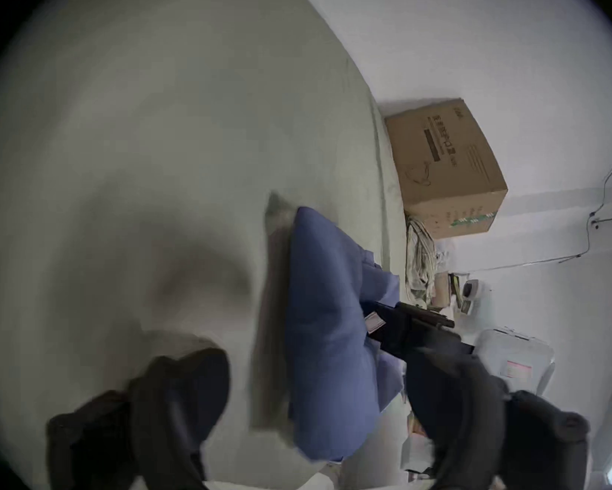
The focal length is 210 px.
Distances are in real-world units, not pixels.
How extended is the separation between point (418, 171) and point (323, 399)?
98.1 centimetres

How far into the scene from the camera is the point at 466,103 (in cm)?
76.7

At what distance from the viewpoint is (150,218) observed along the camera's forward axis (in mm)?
78

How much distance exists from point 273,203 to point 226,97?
0.289ft

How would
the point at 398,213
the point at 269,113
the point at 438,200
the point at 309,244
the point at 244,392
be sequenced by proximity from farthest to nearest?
the point at 438,200
the point at 398,213
the point at 269,113
the point at 309,244
the point at 244,392

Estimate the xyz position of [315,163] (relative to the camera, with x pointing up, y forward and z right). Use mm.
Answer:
(86, 214, 10)

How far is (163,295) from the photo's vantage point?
0.078m

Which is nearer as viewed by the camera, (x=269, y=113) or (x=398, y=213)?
(x=269, y=113)

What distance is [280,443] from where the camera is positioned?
0.352ft

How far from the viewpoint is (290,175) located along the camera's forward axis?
172mm

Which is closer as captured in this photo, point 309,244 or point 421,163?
point 309,244

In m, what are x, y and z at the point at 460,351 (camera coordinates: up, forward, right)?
(-0.089, 0.131, 0.130)

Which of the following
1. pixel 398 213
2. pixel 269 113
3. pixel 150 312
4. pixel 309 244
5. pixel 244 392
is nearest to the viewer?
pixel 150 312

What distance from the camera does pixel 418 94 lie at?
0.826 metres

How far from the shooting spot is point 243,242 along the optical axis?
0.122 m

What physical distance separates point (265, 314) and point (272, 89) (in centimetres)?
19.8

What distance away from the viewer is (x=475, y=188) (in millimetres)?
665

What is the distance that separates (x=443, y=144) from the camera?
2.584ft

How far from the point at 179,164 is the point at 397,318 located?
21.0 centimetres

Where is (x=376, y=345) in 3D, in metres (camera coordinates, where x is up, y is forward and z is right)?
(-0.105, 0.196, 0.073)

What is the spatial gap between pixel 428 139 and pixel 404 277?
2.381 feet

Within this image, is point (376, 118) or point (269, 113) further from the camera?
point (376, 118)

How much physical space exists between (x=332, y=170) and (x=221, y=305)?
0.672ft
